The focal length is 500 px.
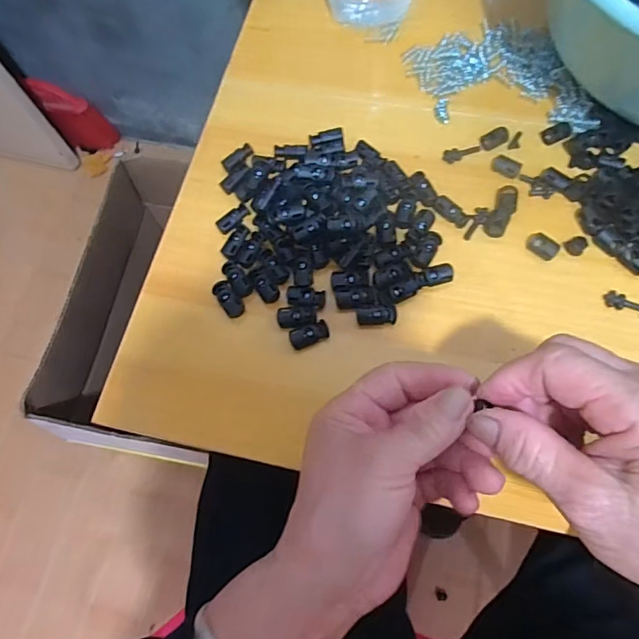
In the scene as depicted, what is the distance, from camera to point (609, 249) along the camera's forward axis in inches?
13.73

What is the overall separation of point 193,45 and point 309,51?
45.0 centimetres

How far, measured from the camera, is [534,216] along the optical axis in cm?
36.5

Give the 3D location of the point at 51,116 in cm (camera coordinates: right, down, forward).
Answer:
(-53.1, -40.1, 98.2)

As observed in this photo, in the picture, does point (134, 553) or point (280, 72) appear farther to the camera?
point (134, 553)

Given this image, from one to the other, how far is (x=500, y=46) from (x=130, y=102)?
0.80 metres

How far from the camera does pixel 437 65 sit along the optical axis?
418 millimetres

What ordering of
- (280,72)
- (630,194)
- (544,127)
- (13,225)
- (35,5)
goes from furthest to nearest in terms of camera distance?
(13,225) → (35,5) → (280,72) → (544,127) → (630,194)

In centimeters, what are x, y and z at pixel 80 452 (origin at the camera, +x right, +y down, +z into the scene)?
(-38.9, 21.7, 80.8)

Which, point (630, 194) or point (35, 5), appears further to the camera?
point (35, 5)

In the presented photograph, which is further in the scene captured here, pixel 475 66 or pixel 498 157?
pixel 475 66

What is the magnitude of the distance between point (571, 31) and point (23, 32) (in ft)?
3.15

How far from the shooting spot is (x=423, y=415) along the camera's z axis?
0.22 meters

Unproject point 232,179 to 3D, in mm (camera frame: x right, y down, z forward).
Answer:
(-67, -107, 381)

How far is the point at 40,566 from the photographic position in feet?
2.47

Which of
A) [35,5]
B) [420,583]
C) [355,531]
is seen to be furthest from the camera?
[35,5]

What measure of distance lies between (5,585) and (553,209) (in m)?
0.89

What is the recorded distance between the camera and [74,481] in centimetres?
79.7

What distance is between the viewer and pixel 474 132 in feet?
1.28

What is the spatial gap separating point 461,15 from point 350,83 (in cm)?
12.3

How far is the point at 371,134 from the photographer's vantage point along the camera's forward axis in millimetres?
394

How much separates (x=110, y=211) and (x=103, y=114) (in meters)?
0.48

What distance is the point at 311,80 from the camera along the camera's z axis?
1.399ft
